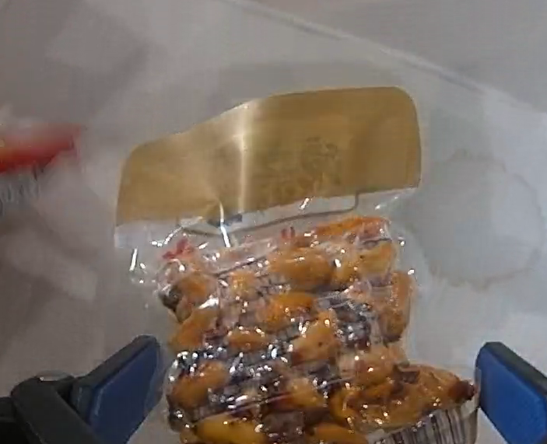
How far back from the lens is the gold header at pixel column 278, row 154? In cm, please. The depth is 13.9 cm.
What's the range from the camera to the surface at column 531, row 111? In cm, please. I'd say 22.0 cm.
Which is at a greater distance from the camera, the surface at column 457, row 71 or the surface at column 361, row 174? I'd go with the surface at column 457, row 71.
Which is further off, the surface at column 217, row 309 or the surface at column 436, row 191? Looks like the surface at column 436, row 191.
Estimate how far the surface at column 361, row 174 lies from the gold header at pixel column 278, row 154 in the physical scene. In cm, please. 2.0 cm
